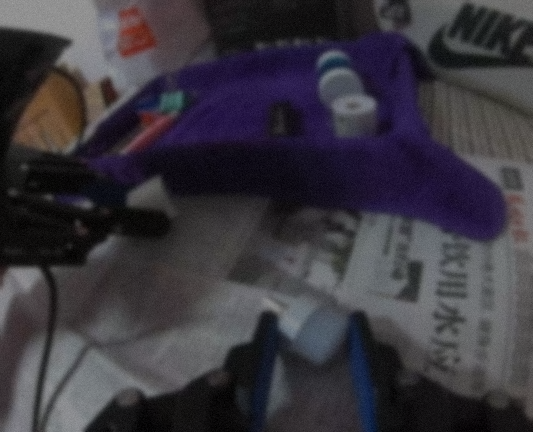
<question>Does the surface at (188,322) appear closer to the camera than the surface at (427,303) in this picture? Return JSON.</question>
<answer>{"answer": false}</answer>
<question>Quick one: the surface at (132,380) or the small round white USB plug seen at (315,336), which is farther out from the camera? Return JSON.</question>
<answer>{"answer": "surface at (132,380)"}</answer>
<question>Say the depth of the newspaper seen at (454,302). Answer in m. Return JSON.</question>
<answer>{"answer_m": 0.108}</answer>
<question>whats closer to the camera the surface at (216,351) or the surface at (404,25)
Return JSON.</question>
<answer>{"answer": "surface at (216,351)"}</answer>
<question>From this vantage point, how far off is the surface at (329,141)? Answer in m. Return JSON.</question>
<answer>{"answer_m": 0.151}</answer>
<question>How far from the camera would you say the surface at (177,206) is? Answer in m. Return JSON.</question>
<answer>{"answer_m": 0.215}</answer>
